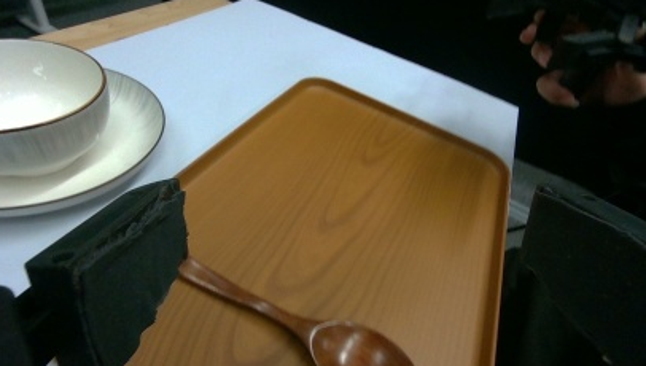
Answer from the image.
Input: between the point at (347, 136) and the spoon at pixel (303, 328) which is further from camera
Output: The point at (347, 136).
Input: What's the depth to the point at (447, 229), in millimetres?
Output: 314 millimetres.
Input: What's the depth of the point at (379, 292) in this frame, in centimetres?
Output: 25.3 centimetres.
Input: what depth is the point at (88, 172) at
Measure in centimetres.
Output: 26.7 centimetres.
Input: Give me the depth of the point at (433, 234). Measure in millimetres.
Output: 306 millimetres.
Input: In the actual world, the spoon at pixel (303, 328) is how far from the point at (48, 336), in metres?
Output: 0.172 metres.
